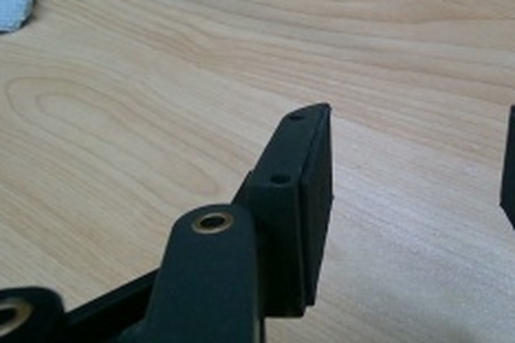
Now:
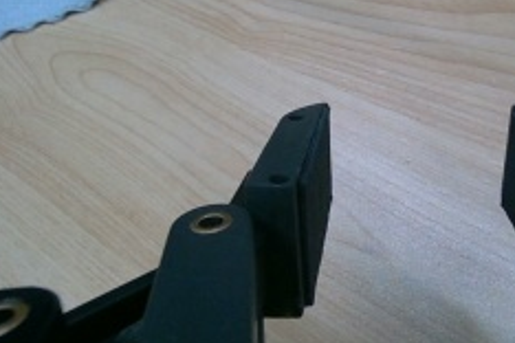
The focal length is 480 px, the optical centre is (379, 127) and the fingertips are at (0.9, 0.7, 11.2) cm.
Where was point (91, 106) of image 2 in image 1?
[48, 130]
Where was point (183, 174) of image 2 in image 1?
[143, 192]
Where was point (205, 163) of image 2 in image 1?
[165, 180]
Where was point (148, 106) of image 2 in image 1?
[106, 127]
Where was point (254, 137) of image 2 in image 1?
[211, 152]
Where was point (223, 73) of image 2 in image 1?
[180, 91]
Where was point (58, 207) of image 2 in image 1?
[16, 231]
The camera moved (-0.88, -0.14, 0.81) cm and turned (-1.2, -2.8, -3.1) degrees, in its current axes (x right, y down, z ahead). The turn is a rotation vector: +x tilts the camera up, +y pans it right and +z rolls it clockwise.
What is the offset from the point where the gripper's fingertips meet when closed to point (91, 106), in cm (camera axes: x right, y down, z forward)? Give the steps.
In image 1: (48, 130)
Lens distortion: small
Corrected for the turn = (48, 130) rotated by (1.2, 2.8, 3.1) degrees = (82, 103)
Shift in x = 82 - 91 = -9 px, too small to triangulate
Depth ~ 18.7 cm
Right of the camera = (x - centre x) * depth / focal length = (91 - 379) * 18.7 / 480 = -11.2 cm
Down from the camera = (y - centre y) * depth / focal length = (106 - 127) * 18.7 / 480 = -0.8 cm
From the fingertips = (right, down, depth) - fingertips = (-11.2, -0.8, 18.7) - (0.9, 0.7, 11.2) = (-12.1, -1.5, 7.5) cm
Would the fingertips close on that exact spot? no
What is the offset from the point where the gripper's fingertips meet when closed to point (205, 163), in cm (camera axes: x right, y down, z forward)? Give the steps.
In image 1: (165, 180)
Lens distortion: small, but the point shifts too little to triangulate reliably
Depth ~ 16.5 cm
Right of the camera = (x - centre x) * depth / focal length = (205 - 379) * 16.5 / 480 = -6.0 cm
Down from the camera = (y - centre y) * depth / focal length = (163 - 127) * 16.5 / 480 = 1.2 cm
From the fingertips = (right, down, depth) - fingertips = (-6.0, 1.2, 16.5) - (0.9, 0.7, 11.2) = (-6.9, 0.5, 5.3) cm
Would the fingertips close on that exact spot? no
